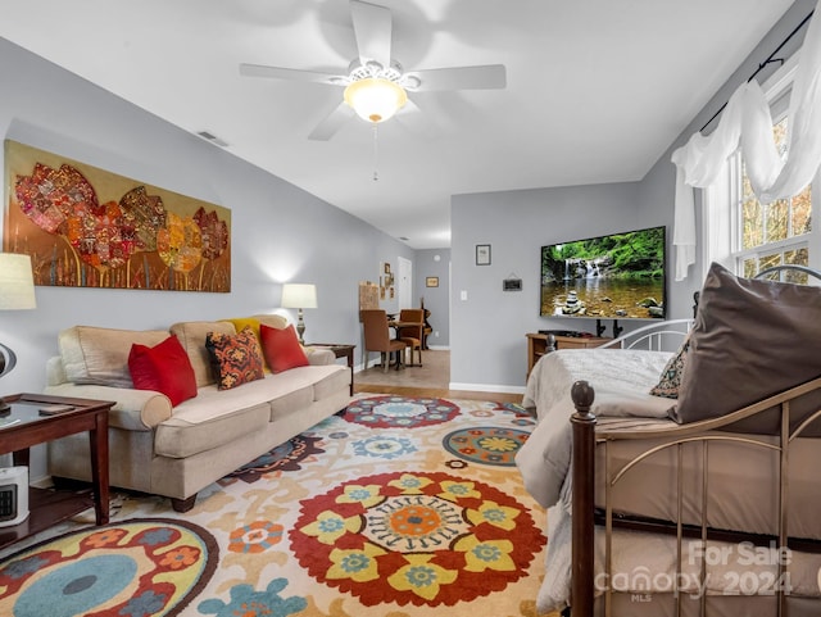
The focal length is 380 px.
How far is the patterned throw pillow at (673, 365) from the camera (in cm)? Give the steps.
Endpoints: (689, 337), (654, 395)
True size ≈ 23.1 cm
Size in the image = sqrt((689 - 654)^2 + (395 - 337)^2) = 68 px
Distance from the camera = focal length * true size / size in the image = 380 * 23.1 / 68 = 129.1 cm
